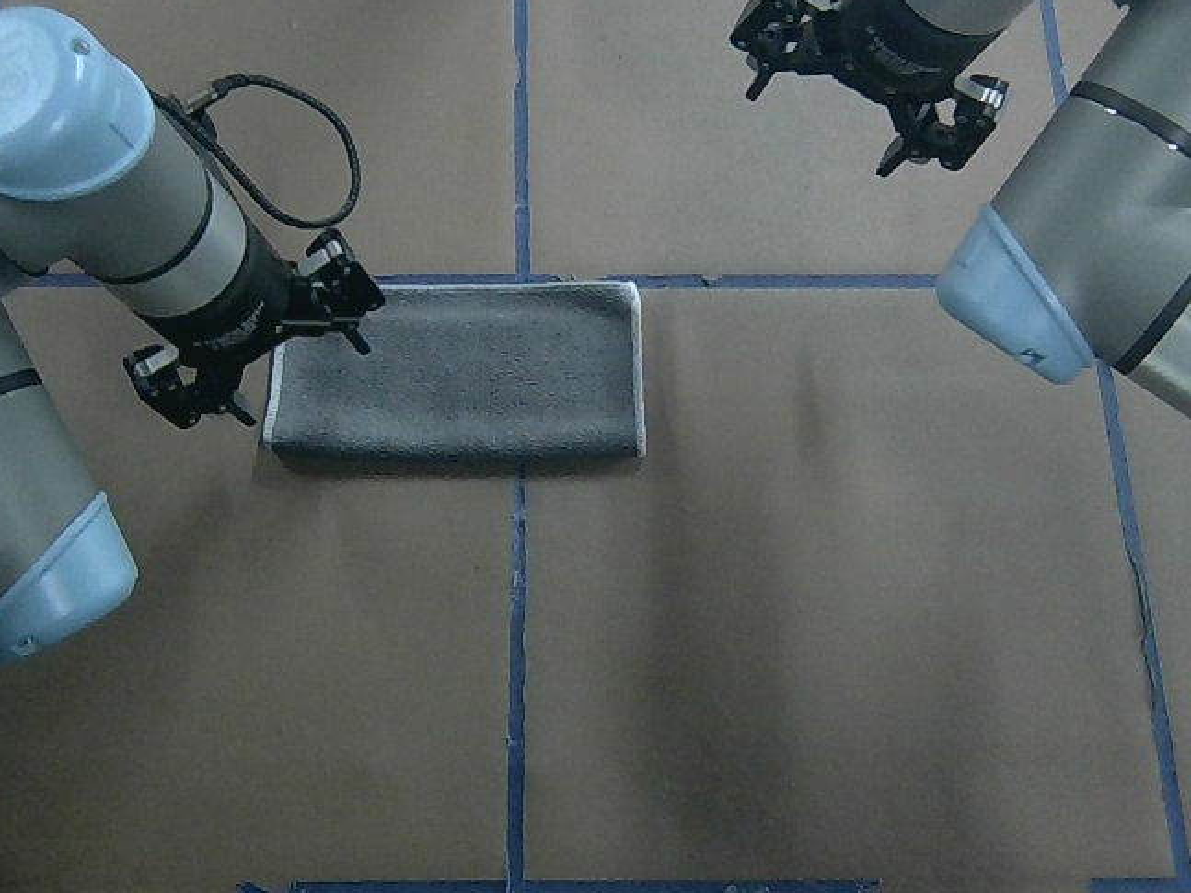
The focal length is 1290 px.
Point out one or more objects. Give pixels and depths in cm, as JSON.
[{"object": "pink towel white edge", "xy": [457, 369], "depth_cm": 86.2}]
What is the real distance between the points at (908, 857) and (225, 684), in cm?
42.6
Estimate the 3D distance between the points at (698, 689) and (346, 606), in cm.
22.7
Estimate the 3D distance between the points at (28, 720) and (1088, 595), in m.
0.668
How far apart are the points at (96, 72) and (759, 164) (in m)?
0.543
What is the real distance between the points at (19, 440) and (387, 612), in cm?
31.5
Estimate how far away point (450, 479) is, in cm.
84.9
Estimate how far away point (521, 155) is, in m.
0.933
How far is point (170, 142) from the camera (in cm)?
56.1
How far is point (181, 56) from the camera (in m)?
0.968
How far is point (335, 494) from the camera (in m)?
0.846
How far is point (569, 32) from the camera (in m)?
0.976
